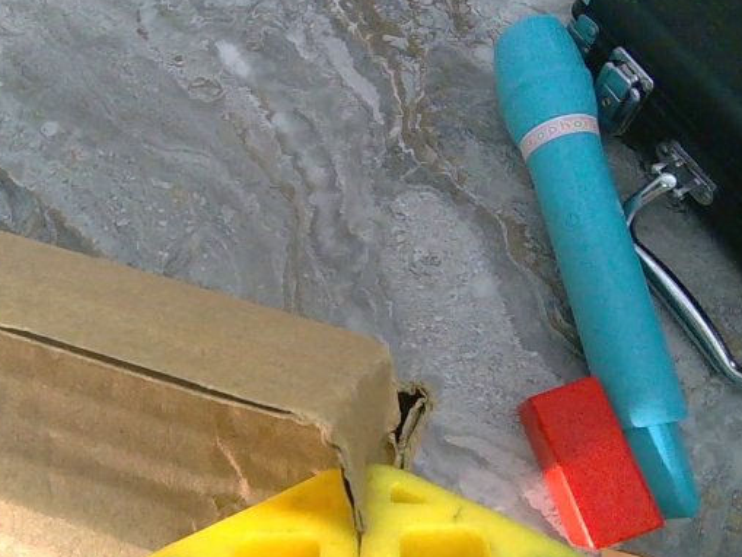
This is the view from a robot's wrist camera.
(1) When adding a border on one side to centre the teal tube, which side is left without a border, right or left?
Options: left | right
Solution: left
(2) Which side of the red block seen at (589, 477) do I nudge, right or left, so it ends up closer to the middle of the image?
Options: left | right
Solution: right
